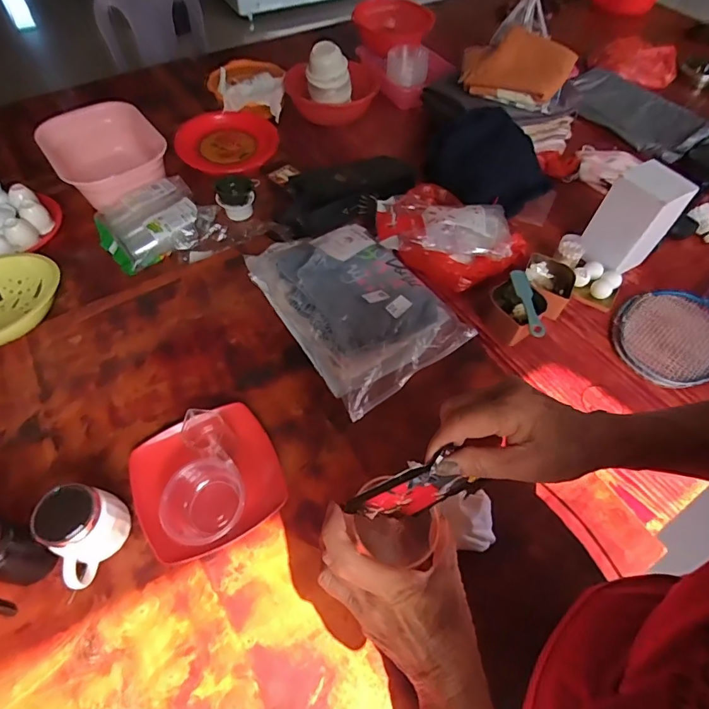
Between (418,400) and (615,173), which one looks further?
(615,173)

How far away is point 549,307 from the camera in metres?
0.870

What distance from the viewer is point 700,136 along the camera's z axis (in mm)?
1172

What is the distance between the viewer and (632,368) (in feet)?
2.678

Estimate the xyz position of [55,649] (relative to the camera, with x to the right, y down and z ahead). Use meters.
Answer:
(-0.378, 0.374, 0.564)

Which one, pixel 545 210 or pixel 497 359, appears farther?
pixel 545 210

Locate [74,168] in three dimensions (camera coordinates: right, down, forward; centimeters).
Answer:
(-66.0, -43.8, 105.0)

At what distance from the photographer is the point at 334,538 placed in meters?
0.289

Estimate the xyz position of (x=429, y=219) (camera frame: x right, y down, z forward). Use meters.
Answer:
(0.153, -0.273, 0.901)

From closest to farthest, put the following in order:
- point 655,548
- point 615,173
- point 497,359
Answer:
point 655,548 < point 497,359 < point 615,173

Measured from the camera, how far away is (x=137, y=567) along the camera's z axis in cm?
62.2

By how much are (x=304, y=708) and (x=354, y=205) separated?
0.896m

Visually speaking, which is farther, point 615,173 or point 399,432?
point 615,173

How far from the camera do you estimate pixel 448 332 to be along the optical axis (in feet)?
2.721

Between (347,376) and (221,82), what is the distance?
0.962 m

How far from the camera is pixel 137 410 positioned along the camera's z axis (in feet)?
2.463

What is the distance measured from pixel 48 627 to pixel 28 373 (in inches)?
16.15

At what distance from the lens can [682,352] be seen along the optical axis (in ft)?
2.705

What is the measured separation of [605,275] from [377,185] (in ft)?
1.702

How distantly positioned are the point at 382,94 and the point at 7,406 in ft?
3.829

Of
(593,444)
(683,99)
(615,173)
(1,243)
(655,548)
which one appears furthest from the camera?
(683,99)

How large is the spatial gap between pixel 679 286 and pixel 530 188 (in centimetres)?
39.9

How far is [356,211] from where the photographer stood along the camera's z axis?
101.1 centimetres
